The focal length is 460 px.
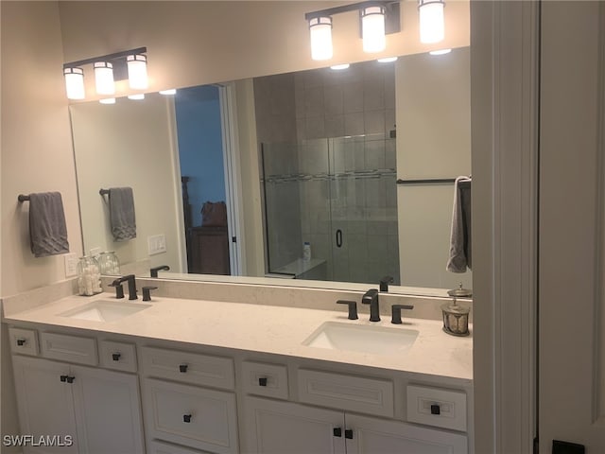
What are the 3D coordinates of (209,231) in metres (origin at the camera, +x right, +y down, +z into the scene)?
(-0.50, 0.02, 2.47)

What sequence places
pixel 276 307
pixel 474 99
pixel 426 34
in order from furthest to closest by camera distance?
pixel 276 307, pixel 426 34, pixel 474 99

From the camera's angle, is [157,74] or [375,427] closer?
[375,427]

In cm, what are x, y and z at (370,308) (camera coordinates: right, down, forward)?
(29, 35, 194)

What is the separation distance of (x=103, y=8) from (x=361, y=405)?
236 centimetres

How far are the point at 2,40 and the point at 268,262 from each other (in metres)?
1.70

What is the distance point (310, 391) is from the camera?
5.20 ft

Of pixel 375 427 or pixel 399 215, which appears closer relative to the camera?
pixel 375 427

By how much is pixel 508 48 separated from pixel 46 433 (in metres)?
2.52

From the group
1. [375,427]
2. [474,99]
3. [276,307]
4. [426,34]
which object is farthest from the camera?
[276,307]

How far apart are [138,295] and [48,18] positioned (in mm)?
1595

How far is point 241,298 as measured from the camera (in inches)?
90.5

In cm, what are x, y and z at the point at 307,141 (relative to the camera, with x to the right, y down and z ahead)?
(2, -41, 219)

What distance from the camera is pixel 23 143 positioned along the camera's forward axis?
2.35 metres

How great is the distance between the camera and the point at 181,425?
73.0 inches

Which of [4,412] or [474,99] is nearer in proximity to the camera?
[474,99]

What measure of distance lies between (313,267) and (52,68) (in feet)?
5.95

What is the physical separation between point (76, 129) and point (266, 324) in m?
1.67

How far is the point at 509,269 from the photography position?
3.08ft

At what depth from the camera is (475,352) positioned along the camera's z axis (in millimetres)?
1029

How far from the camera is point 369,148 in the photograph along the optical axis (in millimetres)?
2068

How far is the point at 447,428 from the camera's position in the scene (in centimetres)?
142

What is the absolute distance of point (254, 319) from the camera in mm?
2025
